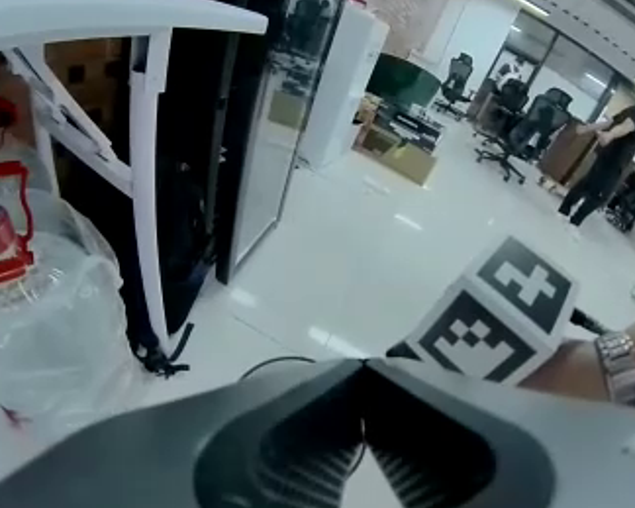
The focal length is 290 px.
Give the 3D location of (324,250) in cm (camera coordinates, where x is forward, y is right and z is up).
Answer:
(116.2, 2.6, 1.5)

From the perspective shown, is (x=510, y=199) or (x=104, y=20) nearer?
(x=104, y=20)

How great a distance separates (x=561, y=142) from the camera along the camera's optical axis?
275.2 cm

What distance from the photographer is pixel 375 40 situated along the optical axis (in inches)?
46.18

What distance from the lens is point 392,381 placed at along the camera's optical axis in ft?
0.30

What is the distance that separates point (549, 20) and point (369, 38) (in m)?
4.34

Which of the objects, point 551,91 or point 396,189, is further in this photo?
point 551,91

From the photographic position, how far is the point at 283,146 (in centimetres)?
79.9

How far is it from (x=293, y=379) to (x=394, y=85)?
8.703 ft

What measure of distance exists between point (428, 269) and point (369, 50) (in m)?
1.08

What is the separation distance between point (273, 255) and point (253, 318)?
0.27 metres

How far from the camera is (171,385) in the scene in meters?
0.66

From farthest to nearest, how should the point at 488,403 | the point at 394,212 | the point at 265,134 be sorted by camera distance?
the point at 394,212 > the point at 265,134 > the point at 488,403

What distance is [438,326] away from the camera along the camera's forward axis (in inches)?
6.29

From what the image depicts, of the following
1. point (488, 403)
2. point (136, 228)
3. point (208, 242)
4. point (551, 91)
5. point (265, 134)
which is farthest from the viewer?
point (551, 91)

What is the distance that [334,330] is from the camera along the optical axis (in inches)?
36.25

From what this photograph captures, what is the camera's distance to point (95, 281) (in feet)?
1.12

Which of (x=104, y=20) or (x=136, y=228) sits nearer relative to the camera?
(x=104, y=20)

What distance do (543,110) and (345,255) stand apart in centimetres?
281.9

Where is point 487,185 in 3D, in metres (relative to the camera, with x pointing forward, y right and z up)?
(2.393, 1.556, 0.611)

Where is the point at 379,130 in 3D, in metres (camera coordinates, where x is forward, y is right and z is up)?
(1.808, 0.400, 0.817)

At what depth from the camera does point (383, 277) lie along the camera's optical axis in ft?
3.79

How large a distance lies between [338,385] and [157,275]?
496 millimetres
